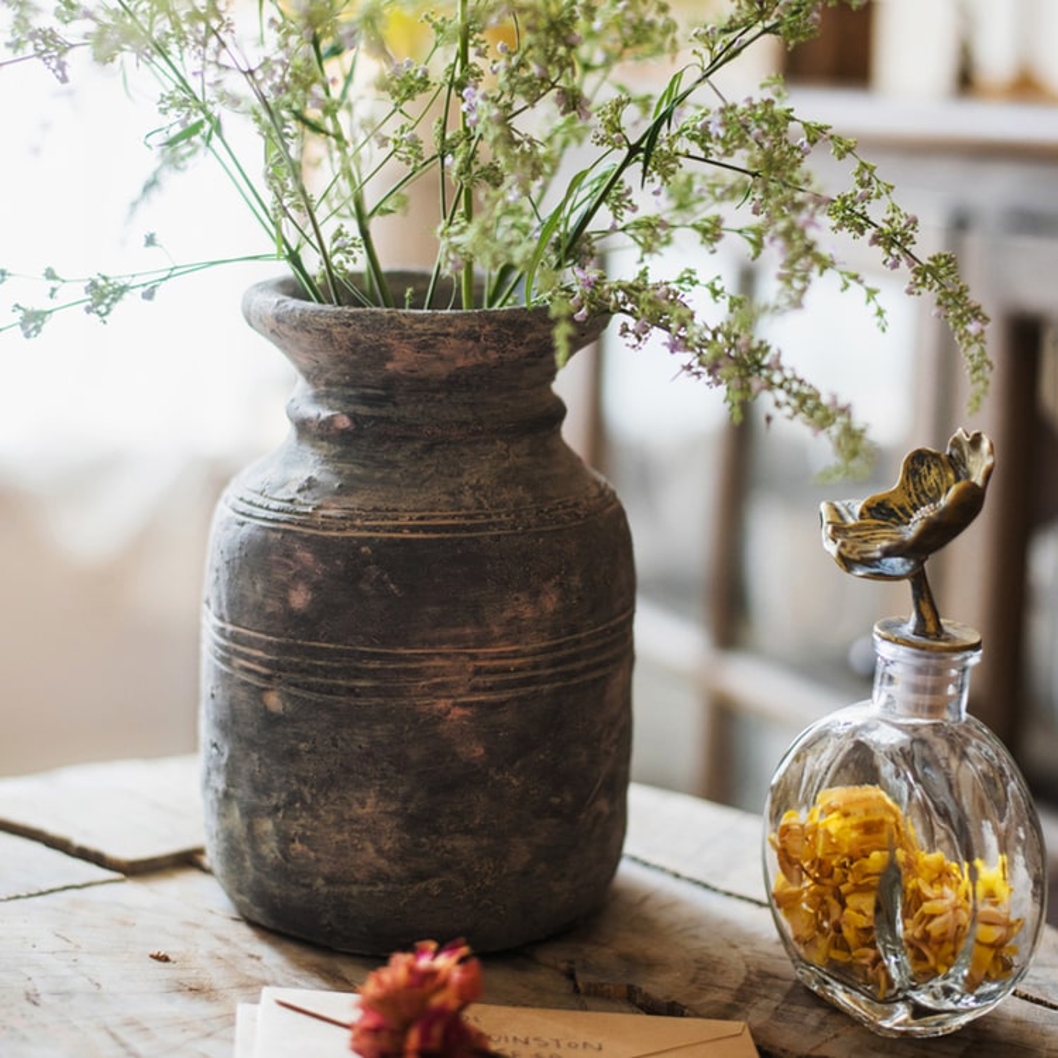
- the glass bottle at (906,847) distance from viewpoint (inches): 32.3
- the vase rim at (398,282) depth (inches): 37.0
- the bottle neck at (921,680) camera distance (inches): 32.4
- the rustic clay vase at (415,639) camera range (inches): 32.8
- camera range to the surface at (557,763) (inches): 34.1
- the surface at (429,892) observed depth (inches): 33.9
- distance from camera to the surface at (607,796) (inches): 35.3
